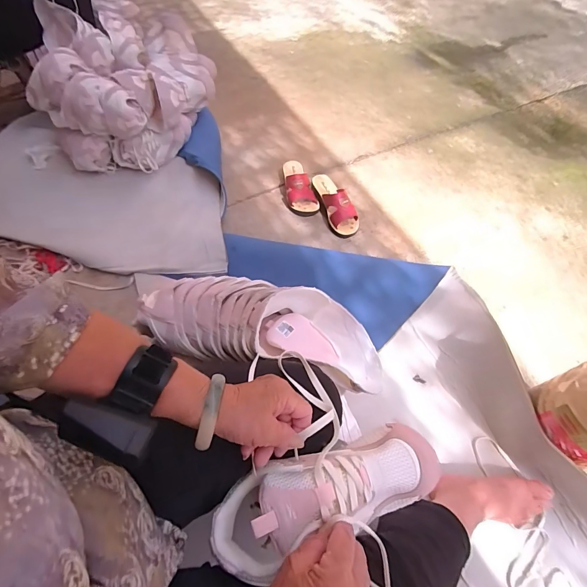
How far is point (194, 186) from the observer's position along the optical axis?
107.5cm

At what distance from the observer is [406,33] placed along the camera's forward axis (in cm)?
160.2

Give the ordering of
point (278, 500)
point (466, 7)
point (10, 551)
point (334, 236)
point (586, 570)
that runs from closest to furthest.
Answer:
point (10, 551), point (278, 500), point (586, 570), point (334, 236), point (466, 7)

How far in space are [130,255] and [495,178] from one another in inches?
45.40

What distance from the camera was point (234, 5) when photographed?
1.865m

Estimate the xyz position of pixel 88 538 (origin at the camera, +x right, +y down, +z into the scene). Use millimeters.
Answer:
(-145, 173, 249)

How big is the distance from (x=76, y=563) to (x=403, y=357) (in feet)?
2.365

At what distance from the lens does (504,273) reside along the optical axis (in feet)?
3.123

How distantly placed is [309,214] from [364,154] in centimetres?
34.2

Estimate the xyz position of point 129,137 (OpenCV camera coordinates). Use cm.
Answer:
(-48.3, -45.7, 103.2)

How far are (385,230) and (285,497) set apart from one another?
0.823 m

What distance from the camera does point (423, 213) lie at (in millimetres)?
1057

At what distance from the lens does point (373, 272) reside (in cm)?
83.4

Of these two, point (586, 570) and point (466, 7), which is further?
point (466, 7)

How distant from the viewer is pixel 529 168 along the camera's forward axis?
3.852 feet

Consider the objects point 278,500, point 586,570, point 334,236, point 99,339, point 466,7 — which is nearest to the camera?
point 99,339

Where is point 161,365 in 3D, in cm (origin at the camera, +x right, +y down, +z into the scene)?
(-11.2, 6.2, 29.9)

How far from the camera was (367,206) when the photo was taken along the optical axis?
106.6cm

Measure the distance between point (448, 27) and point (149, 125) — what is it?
1.475 m

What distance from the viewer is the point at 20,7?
3.297ft

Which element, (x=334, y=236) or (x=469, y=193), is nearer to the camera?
(x=334, y=236)

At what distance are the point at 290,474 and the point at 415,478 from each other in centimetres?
12.7

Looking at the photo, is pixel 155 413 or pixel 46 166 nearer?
pixel 155 413
